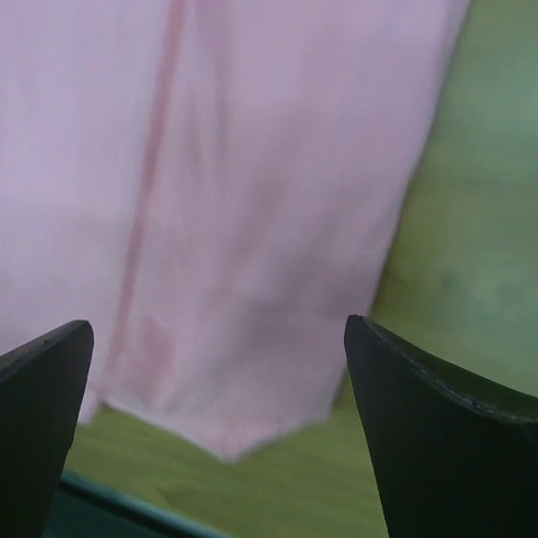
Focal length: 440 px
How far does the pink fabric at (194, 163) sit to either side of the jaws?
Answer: Left by 1.2 centimeters
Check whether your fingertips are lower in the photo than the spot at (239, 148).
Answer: Yes
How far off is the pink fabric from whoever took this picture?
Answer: 20.5 centimeters
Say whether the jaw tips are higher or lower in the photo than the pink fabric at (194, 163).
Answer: Lower
